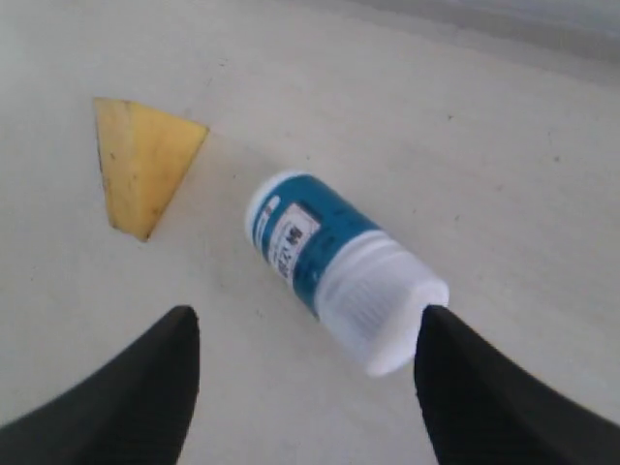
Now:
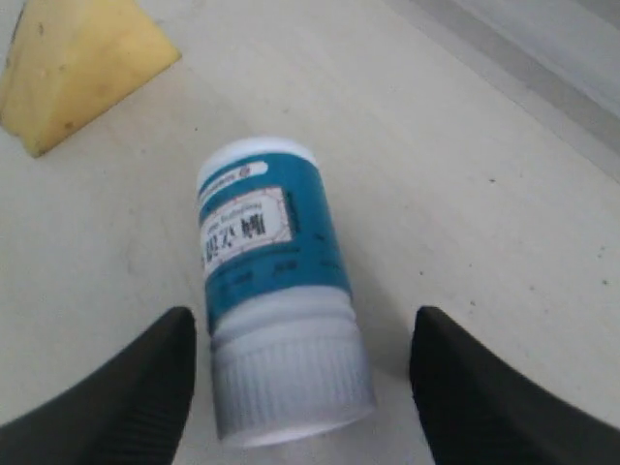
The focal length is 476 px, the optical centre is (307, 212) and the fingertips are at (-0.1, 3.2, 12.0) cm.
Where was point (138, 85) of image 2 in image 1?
[188, 163]
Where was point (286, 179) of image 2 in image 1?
[294, 196]
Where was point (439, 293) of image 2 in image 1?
[432, 221]
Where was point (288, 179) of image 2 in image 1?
[296, 195]
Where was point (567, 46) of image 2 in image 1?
out of view
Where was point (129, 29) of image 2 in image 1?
[164, 129]
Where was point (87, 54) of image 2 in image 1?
[146, 159]
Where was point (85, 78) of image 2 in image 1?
[152, 175]
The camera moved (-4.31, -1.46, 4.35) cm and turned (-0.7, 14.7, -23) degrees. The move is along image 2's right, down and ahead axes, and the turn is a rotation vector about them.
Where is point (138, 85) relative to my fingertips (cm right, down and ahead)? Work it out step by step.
Match in image 1: (188, 163)
Lens distortion: small
Corrected for the turn = (188, 163) rotated by (0.7, -14.7, 23) degrees = (84, 79)
Parallax in x = 84 - 138 = -54 px
Pixels from centre = 84 - 307 = -223 px
Depth = (focal length · move right - pixels from centre · move ahead) / parallax = (476 · (-4.31) - (-223) · 4.35) / (-54) = (-2051.56 - (-970.05)) / (-54) = -1081.51 / (-54) = 20.0 cm
Right of the camera = (x - centre x) · depth / focal length = (138 - 307) · 20.0 / 476 = -7.1 cm
Down from the camera = (y - centre y) · depth / focal length = (85 - 212) · 20.0 / 476 = -5.3 cm
From the fingertips = (right, down, depth) - fingertips = (-7.1, -5.3, 20.0) - (-0.1, 3.2, 12.0) = (-7.0, -8.5, 8.0) cm
Between the fingers? no
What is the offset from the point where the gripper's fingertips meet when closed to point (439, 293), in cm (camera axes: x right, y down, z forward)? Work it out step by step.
Match in image 1: (432, 221)
Lens distortion: small
Corrected for the turn = (432, 221) rotated by (0.7, -14.7, 23) degrees = (298, 238)
Parallax in x = 298 - 439 = -141 px
Pixels from centre = 298 - 307 = -9 px
Depth = (focal length · move right - pixels from centre · move ahead) / parallax = (476 · (-4.31) - (-9) · 4.35) / (-141) = (-2051.56 - (-39.15)) / (-141) = -2012.41 / (-141) = 14.3 cm
Right of the camera = (x - centre x) · depth / focal length = (439 - 307) · 14.3 / 476 = 4.0 cm
Down from the camera = (y - centre y) · depth / focal length = (293 - 212) · 14.3 / 476 = 2.4 cm
From the fingertips = (right, down, depth) - fingertips = (4.0, 2.4, 14.3) - (-0.1, 3.2, 12.0) = (4.1, -0.8, 2.3) cm
Between the fingers? no
